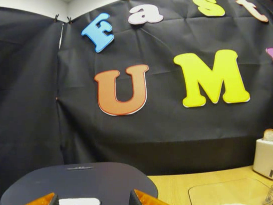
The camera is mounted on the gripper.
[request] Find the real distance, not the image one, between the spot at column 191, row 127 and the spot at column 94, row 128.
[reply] approx. 48 centimetres
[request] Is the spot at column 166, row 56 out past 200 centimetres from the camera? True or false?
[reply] false
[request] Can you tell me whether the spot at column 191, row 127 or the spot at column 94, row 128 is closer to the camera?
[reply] the spot at column 191, row 127
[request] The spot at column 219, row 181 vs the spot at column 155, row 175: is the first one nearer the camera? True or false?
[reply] true
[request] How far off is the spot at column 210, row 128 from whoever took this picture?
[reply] approx. 64 centimetres
